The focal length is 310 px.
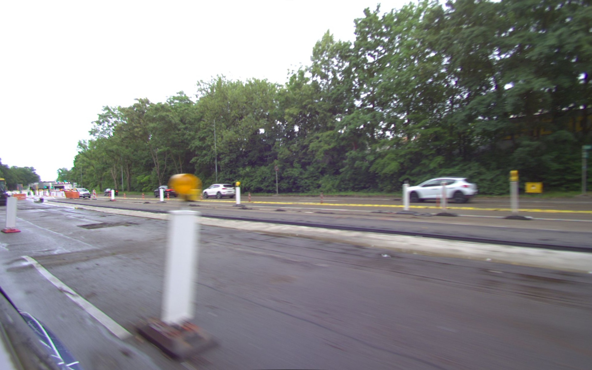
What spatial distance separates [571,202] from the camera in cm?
1616

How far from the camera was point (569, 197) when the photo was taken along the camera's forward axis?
17222 millimetres

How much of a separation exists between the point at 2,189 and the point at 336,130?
1458 inches

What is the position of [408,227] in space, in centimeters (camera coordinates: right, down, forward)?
(348, 124, 910)

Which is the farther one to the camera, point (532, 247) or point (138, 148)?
point (138, 148)

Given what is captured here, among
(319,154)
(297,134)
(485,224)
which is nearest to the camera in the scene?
(485,224)

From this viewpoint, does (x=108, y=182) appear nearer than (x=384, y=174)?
No

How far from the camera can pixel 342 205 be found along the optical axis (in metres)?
18.5

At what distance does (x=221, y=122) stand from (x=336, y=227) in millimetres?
29676

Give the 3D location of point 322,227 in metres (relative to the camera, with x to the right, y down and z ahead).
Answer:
(1.03, 1.41, 10.19)

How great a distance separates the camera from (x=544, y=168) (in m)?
21.4

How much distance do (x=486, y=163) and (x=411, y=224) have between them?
61.2 feet

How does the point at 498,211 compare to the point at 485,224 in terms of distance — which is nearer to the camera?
the point at 485,224

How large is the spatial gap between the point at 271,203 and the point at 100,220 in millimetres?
10535

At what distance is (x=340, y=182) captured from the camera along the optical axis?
2950cm

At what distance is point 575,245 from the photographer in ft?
20.7

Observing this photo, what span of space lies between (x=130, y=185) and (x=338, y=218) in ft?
194

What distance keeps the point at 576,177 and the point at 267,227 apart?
1986cm

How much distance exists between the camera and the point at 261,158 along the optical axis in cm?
3950

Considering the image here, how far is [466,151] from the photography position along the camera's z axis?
82.8 ft

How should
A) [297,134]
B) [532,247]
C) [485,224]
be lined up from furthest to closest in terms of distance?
[297,134], [485,224], [532,247]

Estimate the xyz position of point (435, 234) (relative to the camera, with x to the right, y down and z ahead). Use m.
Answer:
(3.79, 1.28, 8.07)

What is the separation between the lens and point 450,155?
24154 millimetres
